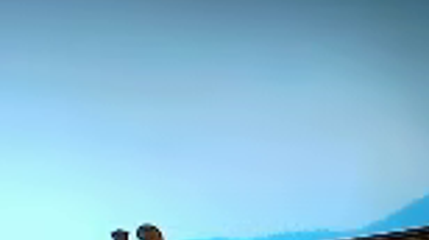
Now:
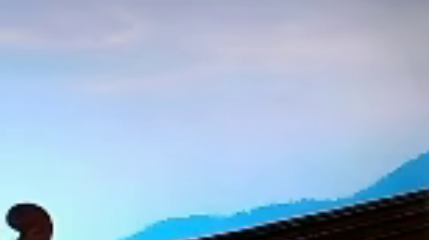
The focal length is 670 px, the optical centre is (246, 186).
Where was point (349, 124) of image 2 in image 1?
[359, 160]
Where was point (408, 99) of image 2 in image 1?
[415, 140]
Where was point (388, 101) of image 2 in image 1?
[396, 141]
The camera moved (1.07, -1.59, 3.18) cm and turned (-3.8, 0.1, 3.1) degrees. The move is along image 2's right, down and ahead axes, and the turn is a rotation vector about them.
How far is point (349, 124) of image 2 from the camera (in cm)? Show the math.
Match in image 1: (359, 160)
Lens distortion: small
Corrected for the turn = (359, 160) rotated by (3.8, -0.1, -3.1) degrees = (356, 109)
Disparity in y = 109 - 124 = -15 px
Pixels from centre = 109 - 186 = -77 px
Depth = (focal length · move down - pixels from centre · move ahead) / disparity = (670 · (-1.59) - (-77) · 3.18) / (-15) = (-1065.3 - (-244.86)) / (-15) = -820.44 / (-15) = 54.7 cm
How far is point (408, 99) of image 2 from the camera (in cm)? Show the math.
Match in image 1: (415, 140)
Lens distortion: small
Corrected for the turn = (415, 140) rotated by (3.8, -0.1, -3.1) degrees = (411, 86)
Disparity in y = 86 - 99 = -13 px
Pixels from centre = 86 - 186 = -100 px
Depth = (focal length · move down - pixels from centre · move ahead) / disparity = (670 · (-1.59) - (-100) · 3.18) / (-13) = (-1065.3 - (-318)) / (-13) = -747.3 / (-13) = 57.5 cm
